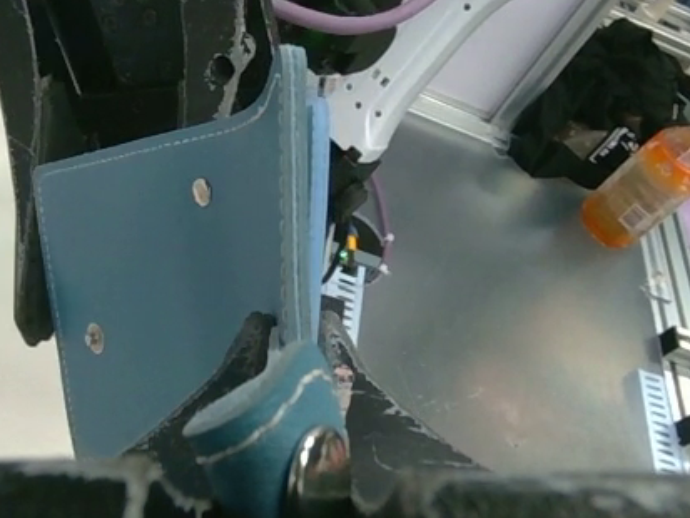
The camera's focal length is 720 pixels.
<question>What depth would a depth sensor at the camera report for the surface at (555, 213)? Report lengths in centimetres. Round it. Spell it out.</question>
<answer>Ninety-three centimetres.</answer>
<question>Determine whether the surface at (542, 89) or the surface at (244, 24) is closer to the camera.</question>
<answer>The surface at (244, 24).</answer>
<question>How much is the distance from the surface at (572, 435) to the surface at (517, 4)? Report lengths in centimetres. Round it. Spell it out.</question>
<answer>Forty-nine centimetres.</answer>
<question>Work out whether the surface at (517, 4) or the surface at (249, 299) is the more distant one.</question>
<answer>The surface at (517, 4).</answer>
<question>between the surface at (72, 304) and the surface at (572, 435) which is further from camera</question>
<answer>The surface at (572, 435).</answer>
